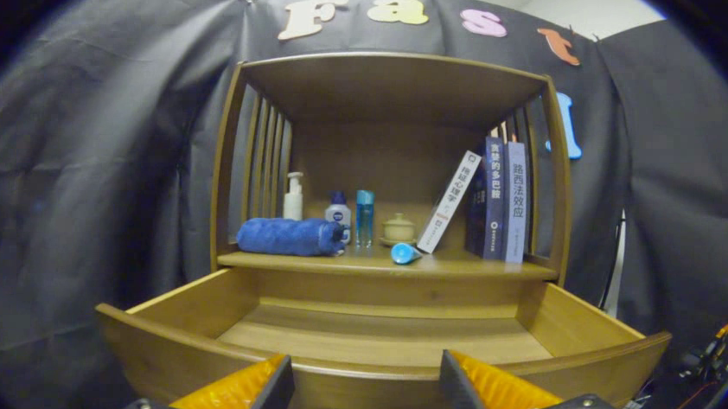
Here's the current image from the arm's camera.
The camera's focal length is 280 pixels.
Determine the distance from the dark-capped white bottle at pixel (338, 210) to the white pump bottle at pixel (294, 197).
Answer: About 4.2 inches
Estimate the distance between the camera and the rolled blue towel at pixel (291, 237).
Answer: About 16.8 inches
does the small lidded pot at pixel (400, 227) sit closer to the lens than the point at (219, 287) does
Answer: No
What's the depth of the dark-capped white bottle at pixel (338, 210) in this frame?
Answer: About 25.4 inches
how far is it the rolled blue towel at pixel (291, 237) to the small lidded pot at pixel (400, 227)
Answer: About 10.3 inches
